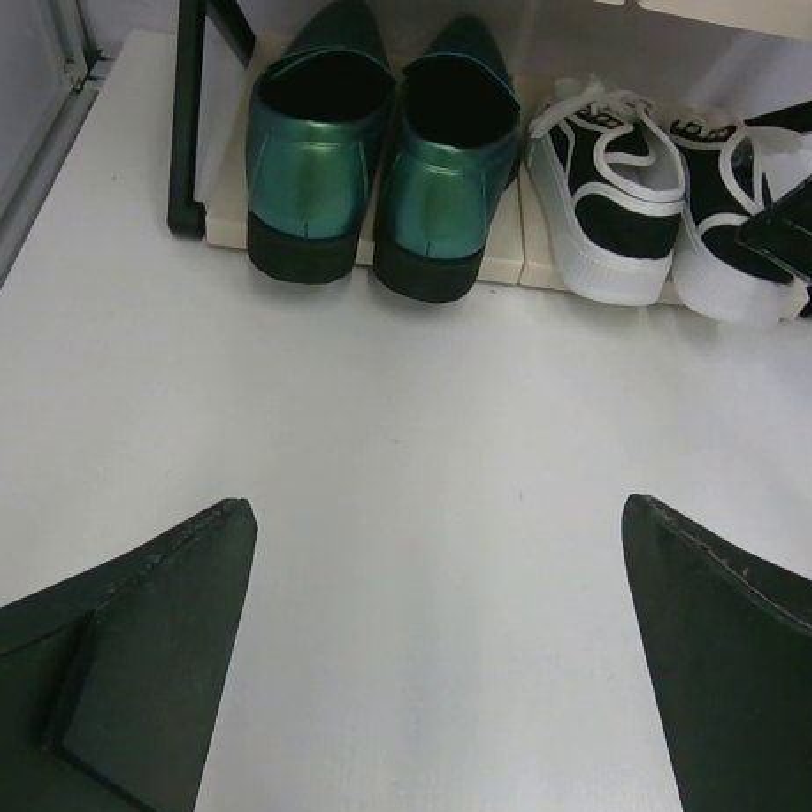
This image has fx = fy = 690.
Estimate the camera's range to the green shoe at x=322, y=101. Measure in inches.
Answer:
17.1
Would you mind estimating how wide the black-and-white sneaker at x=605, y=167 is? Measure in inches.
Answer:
3.9
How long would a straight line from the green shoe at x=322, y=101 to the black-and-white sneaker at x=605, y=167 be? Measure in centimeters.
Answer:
18.6
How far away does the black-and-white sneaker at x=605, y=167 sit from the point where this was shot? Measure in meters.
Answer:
0.448
